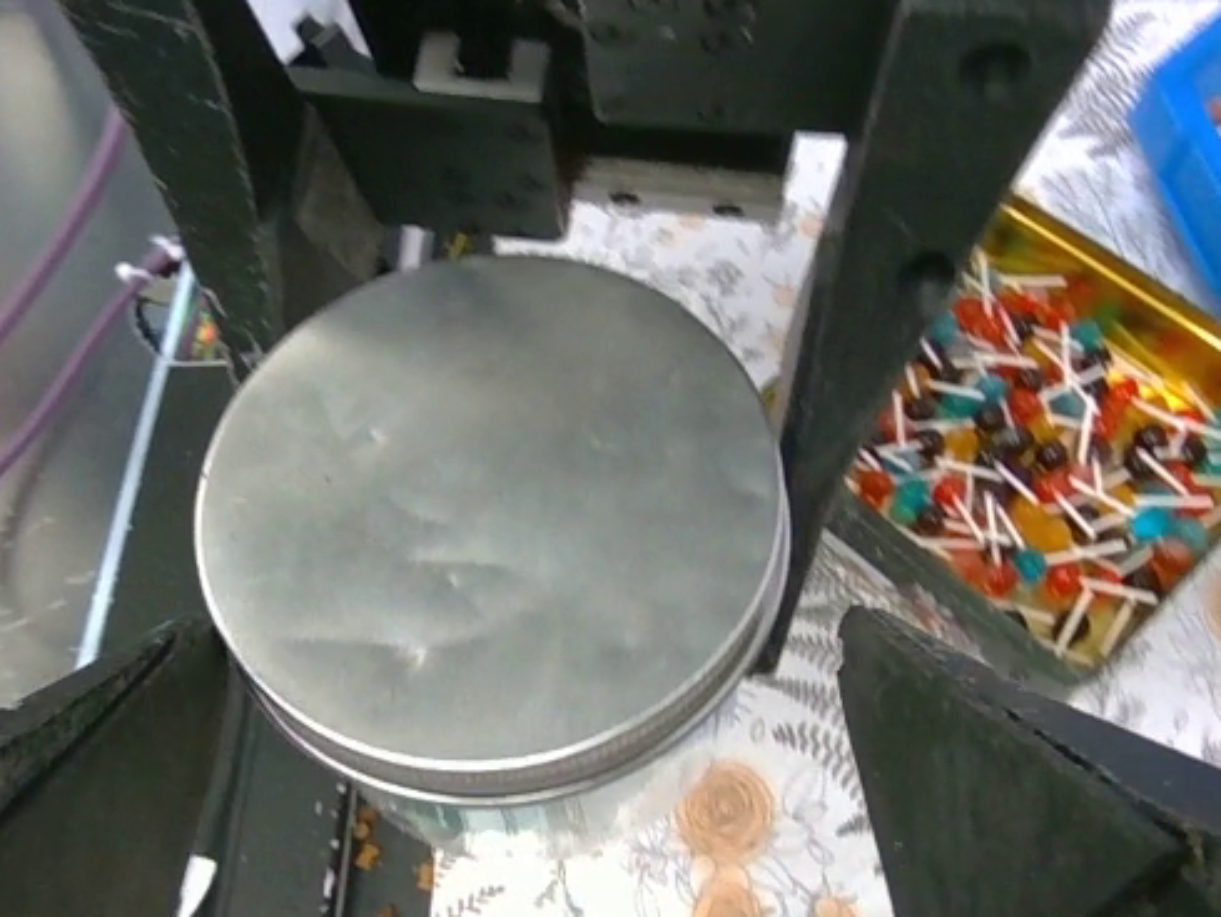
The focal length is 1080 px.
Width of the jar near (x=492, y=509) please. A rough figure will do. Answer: The real width of the jar near (x=492, y=509) is roughly 0.08 meters.
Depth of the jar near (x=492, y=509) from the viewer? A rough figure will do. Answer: The estimated depth of the jar near (x=492, y=509) from the camera is 0.15 meters.
